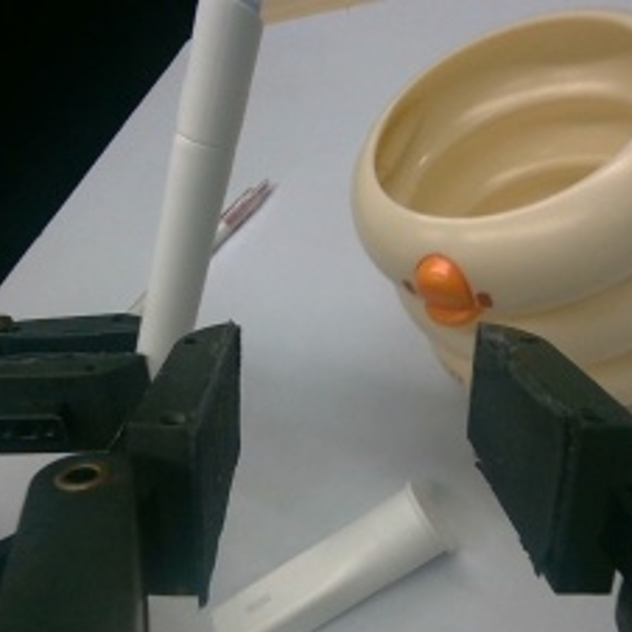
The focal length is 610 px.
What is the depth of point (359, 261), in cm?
30.9
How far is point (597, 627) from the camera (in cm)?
17.6
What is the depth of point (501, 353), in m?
0.092
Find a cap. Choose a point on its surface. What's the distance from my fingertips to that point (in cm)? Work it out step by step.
Where the fingertips would meet: pixel (351, 370), depth ≈ 11.2 cm
Cap: pixel (339, 569), depth ≈ 20.4 cm
Ahead = object depth - fingertip depth = 20.4 - 11.2 = 9.2 cm
Right of the fingertips ≈ 0.3 cm
Down from the fingertips ≈ 7.2 cm
Straight-line distance = √(ahead² + right² + down²) = √(9.2² + 0.3² + 7.2²) = 11.7 cm
